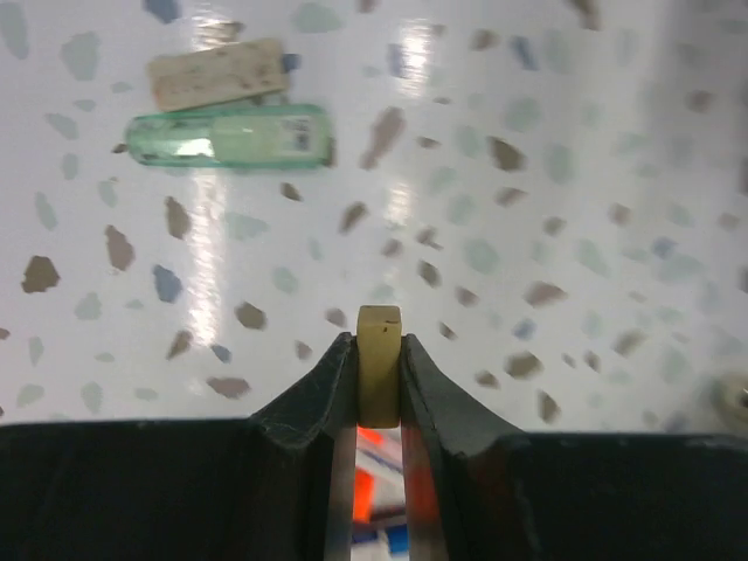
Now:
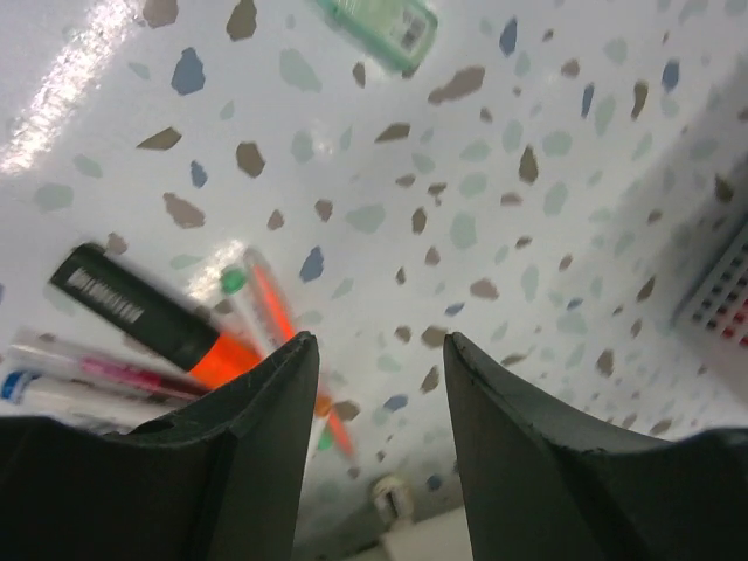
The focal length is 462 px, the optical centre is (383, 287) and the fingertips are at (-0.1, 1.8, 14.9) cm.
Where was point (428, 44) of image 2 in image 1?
[327, 128]
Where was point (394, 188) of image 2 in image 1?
[385, 261]
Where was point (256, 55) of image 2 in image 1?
[204, 236]
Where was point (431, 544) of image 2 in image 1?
out of view
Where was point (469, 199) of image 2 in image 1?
[465, 224]
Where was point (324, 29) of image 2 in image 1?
[237, 180]
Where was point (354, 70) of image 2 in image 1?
[283, 192]
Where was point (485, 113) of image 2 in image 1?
[426, 141]
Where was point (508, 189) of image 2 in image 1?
[499, 189]
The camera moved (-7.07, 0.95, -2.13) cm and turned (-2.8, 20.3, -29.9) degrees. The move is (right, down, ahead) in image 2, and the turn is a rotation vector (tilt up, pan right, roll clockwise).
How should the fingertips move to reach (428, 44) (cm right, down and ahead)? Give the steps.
Match in image 1: (327, 128)
Lens distortion: small
Corrected for the turn = (327, 128) rotated by (2.8, -20.3, 29.9) degrees = (258, 38)
Disparity in x = 258 - 428 = -170 px
Pixels from centre = 258 - 383 = -125 px
Depth = (focal length * move right - pixels from centre * move ahead) / disparity = (462 * (-7.07) - (-125) * (-2.13)) / (-170) = (-3266.34 - 266.25) / (-170) = -3532.59 / (-170) = 20.8 cm
Right of the camera = (x - centre x) * depth / focal length = (428 - 383) * 20.8 / 462 = 2.0 cm
Down from the camera = (y - centre y) * depth / focal length = (44 - 287) * 20.8 / 462 = -10.9 cm
Offset = (right, down, depth) - fingertips = (2.0, -10.9, 20.8) - (-0.1, 1.8, 14.9) = (2.1, -12.7, 5.9) cm
Between the fingers? no
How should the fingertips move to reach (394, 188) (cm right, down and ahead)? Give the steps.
Match in image 1: (385, 261)
Lens distortion: small
Corrected for the turn = (385, 261) rotated by (2.8, -20.3, 29.9) degrees = (242, 198)
Disparity in x = 242 - 394 = -152 px
Pixels from centre = 242 - 383 = -141 px
Depth = (focal length * move right - pixels from centre * move ahead) / disparity = (462 * (-7.07) - (-141) * (-2.13)) / (-152) = (-3266.34 - 300.33) / (-152) = -3566.67 / (-152) = 23.5 cm
Right of the camera = (x - centre x) * depth / focal length = (394 - 383) * 23.5 / 462 = 0.6 cm
Down from the camera = (y - centre y) * depth / focal length = (188 - 287) * 23.5 / 462 = -5.0 cm
Offset = (right, down, depth) - fingertips = (0.6, -5.0, 23.5) - (-0.1, 1.8, 14.9) = (0.7, -6.8, 8.6) cm
Between the fingers? no
